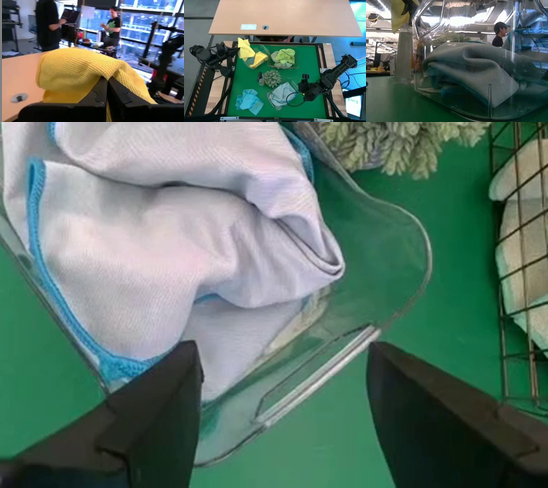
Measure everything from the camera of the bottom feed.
Seen from the hand camera, aiming at the light blue towel at (172, 203) calls for a shift up.
Depth-wise, along the approach, the light blue towel at (172, 203) lies in front of the fingers by 6.5 in.
Taken left-right from the claw, the light blue towel at (172, 203) is located 2.0 in left.
